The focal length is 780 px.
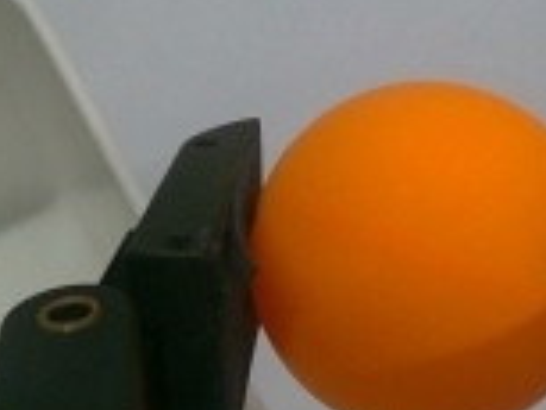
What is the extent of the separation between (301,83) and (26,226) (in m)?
0.108

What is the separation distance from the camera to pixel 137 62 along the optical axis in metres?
0.287

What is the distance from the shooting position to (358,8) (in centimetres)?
30.2

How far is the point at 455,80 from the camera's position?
290 millimetres

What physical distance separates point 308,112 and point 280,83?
1.6cm

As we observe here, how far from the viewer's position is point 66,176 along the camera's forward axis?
0.805 ft

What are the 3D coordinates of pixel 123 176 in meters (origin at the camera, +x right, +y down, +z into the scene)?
(-0.029, -0.006, 0.152)

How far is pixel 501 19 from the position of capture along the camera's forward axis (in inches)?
11.97

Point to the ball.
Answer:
[430,258]

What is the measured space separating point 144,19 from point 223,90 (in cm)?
4.3

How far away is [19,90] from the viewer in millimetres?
205

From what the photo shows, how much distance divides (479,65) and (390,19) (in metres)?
0.040

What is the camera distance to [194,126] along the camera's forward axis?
0.276 m

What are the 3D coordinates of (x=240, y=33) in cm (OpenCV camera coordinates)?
(-1.2, -6.5, 29.4)

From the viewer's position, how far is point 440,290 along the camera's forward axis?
0.246 ft
